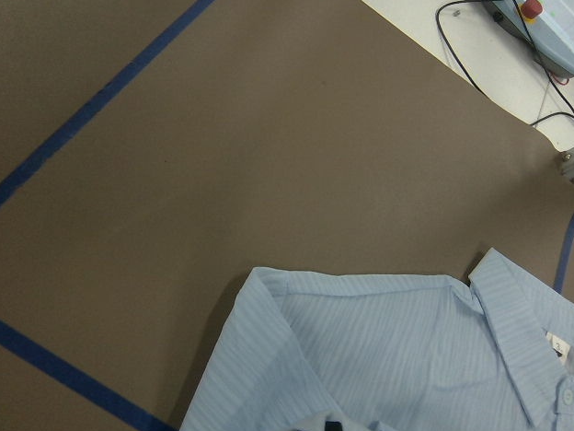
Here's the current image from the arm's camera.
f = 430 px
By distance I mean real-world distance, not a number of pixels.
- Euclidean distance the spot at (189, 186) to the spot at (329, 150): 119 mm.
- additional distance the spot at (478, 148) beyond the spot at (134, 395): 162 mm.
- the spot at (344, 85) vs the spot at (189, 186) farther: The spot at (344, 85).
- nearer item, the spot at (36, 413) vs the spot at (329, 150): The spot at (36, 413).
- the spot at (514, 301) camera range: 358 mm.
